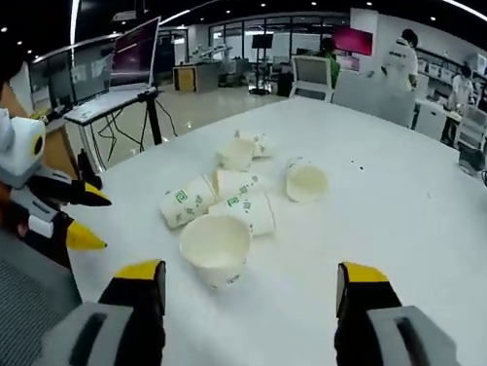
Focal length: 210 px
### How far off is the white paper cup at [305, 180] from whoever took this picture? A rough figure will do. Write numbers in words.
Three hundred fifty-one millimetres

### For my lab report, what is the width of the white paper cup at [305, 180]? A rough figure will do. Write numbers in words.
Seventy-four millimetres

